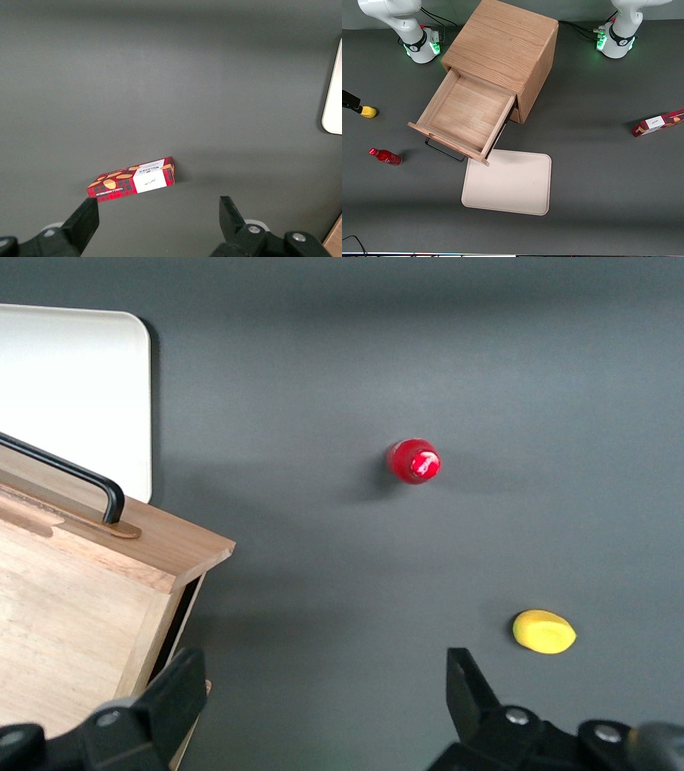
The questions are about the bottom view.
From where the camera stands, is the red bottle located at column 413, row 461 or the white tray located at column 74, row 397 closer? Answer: the red bottle
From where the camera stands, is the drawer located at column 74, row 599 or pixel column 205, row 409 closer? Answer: the drawer located at column 74, row 599
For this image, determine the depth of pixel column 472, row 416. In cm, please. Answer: 57.3 centimetres
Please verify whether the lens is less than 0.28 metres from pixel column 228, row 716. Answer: nope
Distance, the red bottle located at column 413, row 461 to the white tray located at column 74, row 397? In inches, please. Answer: 19.1 inches
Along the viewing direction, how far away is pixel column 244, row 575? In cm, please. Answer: 60.6 centimetres
